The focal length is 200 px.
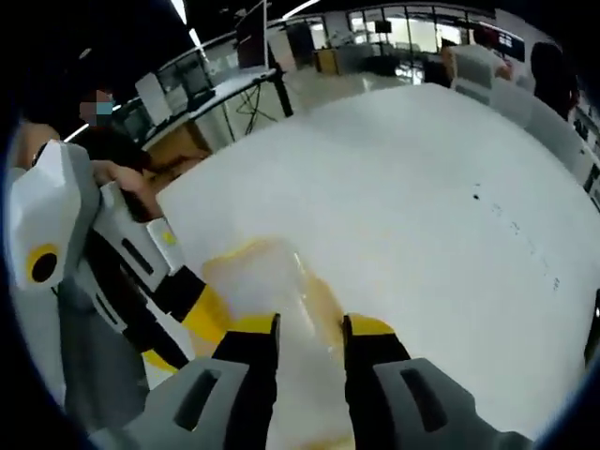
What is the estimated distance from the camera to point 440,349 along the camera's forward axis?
13.6 centimetres

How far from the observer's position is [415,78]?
2879 millimetres

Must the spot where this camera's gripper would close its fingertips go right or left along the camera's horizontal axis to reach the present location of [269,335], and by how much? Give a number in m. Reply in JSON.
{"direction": "left", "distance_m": 0.029}

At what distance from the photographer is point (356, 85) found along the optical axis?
2.843 m

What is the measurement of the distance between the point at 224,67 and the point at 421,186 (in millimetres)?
4808

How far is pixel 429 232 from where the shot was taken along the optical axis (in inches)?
8.42

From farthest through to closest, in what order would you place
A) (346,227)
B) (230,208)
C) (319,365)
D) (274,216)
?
(230,208), (274,216), (346,227), (319,365)

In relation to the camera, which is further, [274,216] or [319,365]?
[274,216]

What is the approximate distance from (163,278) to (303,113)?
0.560 meters

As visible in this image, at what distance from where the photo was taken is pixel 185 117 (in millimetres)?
1351

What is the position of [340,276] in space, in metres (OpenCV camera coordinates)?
(0.036, 0.053, 0.211)

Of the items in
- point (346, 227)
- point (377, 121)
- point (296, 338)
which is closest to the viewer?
point (296, 338)

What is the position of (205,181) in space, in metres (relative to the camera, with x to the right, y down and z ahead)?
(-0.236, -0.107, 0.406)

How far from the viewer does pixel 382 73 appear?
11.272 feet

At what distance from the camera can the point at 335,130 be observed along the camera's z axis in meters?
0.403

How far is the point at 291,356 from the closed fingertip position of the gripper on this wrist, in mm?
90

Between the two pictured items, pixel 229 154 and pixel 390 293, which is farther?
pixel 229 154

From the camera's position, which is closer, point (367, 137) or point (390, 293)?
point (390, 293)

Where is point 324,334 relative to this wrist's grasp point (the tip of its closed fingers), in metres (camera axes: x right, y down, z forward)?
(0.005, 0.050, 0.050)

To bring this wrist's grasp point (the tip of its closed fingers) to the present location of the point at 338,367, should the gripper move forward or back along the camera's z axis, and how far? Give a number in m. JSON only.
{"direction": "forward", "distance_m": 0.026}

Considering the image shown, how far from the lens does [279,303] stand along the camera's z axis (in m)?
0.207

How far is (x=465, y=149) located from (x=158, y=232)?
480mm

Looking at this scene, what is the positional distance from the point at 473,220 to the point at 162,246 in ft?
1.072

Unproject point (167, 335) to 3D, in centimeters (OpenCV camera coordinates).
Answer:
(-10.8, 8.2, 10.7)

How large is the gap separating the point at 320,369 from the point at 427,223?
0.210m

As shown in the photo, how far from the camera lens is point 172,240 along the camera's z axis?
0.306ft

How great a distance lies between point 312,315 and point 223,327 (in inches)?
4.41
